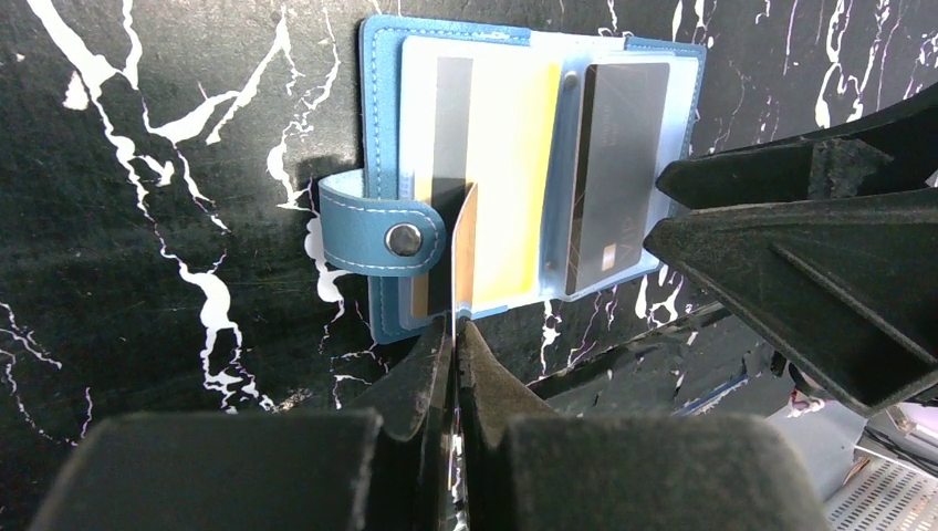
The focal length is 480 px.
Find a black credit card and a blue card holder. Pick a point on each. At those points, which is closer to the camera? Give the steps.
Black credit card: at (623, 87), depth ≈ 17.8 cm
Blue card holder: at (366, 210), depth ≈ 12.4 cm
Comparison: 12.4 < 17.8
Closer: blue card holder
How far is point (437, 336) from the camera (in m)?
0.123
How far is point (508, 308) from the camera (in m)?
0.195
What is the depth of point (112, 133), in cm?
11.1
